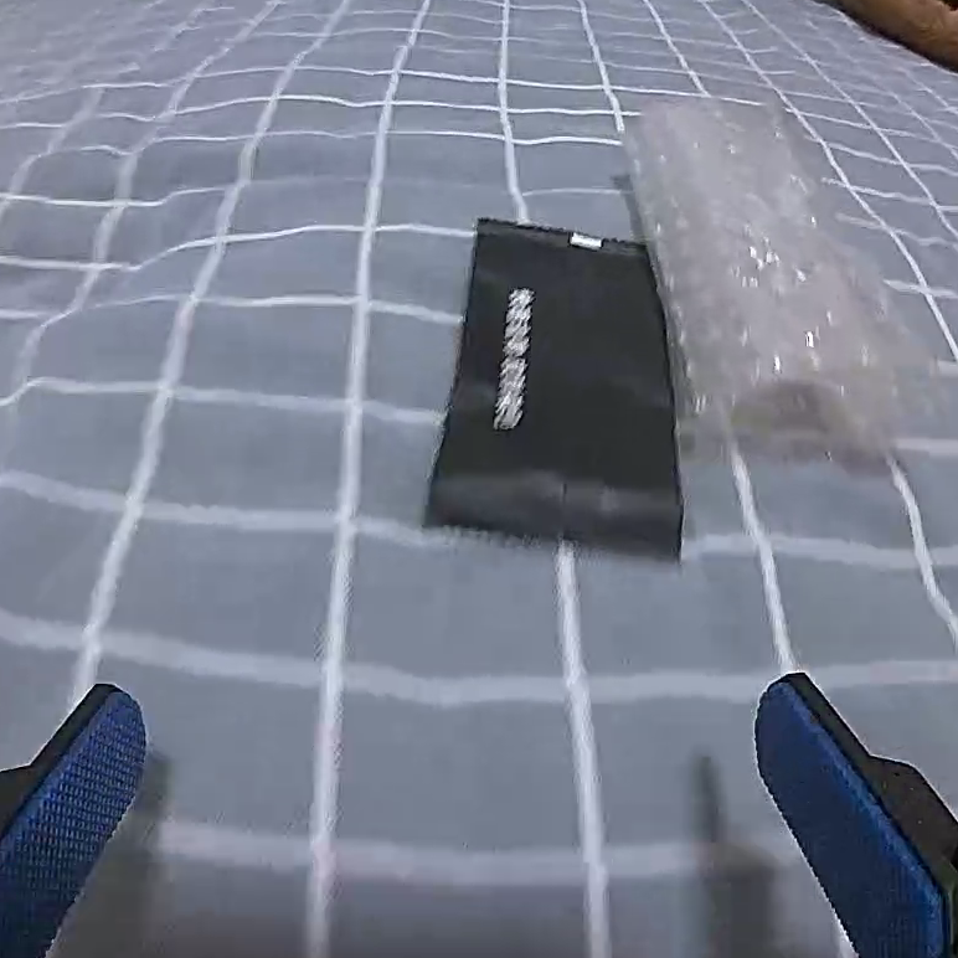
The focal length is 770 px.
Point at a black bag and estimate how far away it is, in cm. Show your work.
Location: (560, 418)
Edges: (456, 371), (674, 403)
Size in pixels = √((674 - 456)² + (403 - 371)²) = 220 px
True size ≈ 5.8 cm
Distance from the camera = focal length · true size / size in pixels = 770 · 5.8 / 220 = 20.3 cm
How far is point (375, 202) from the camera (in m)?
0.244
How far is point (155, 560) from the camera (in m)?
0.157
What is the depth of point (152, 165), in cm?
26.6
